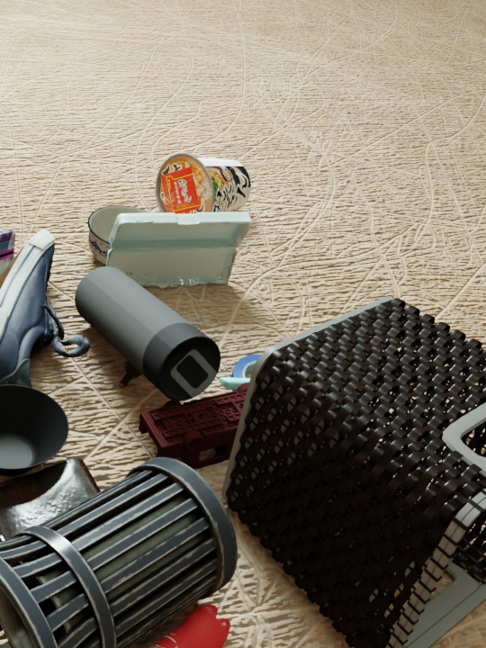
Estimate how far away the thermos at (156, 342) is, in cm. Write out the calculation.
Edge pixels: (77, 287), (208, 387)
Real size parallel to the image plane ≈ 20.2 cm
Size in pixels = √((208 - 77)² + (387 - 287)²) = 165 px
Focal length ≈ 830 px
Depth = focal length × real size / size in pixels = 830 × 20.2 / 165 = 101.6 cm
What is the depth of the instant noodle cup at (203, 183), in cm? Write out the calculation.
Edge pixels: (155, 183), (251, 183)
Real size parallel to the image plane ≈ 15.7 cm
Size in pixels = 251 - 155 = 96 px
Depth = focal length × real size / size in pixels = 830 × 15.7 / 96 = 135.7 cm
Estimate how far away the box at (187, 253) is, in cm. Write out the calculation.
Edge pixels: (109, 235), (246, 234)
Real size parallel to the image plane ≈ 19.4 cm
Size in pixels = √((246 - 109)² + (235 - 234)²) = 137 px
Depth = focal length × real size / size in pixels = 830 × 19.4 / 137 = 117.5 cm
